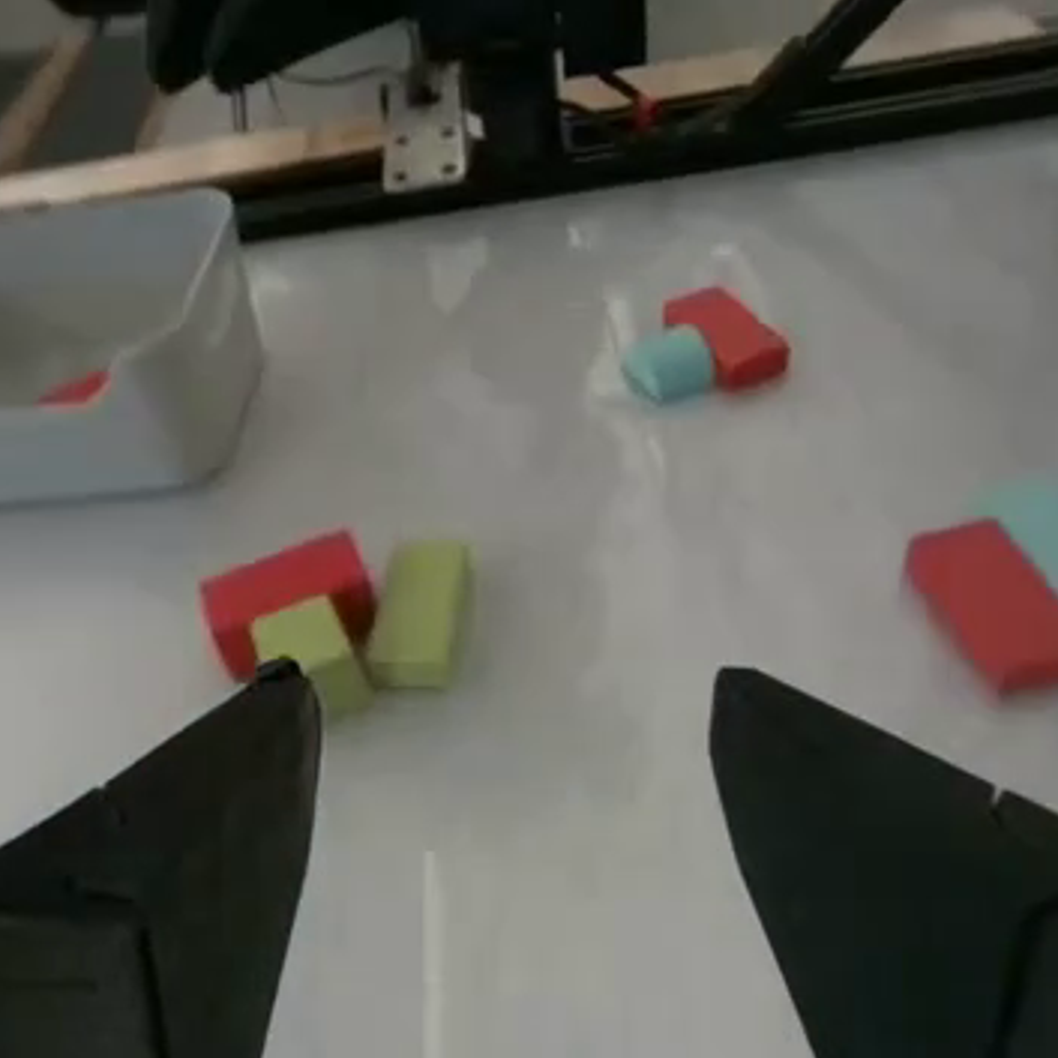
The red block @ <1011, 627> — how long is it? -> ~6 cm
At what distance from the camera does the red block @ <1011, 627> appear? -> ~31 cm
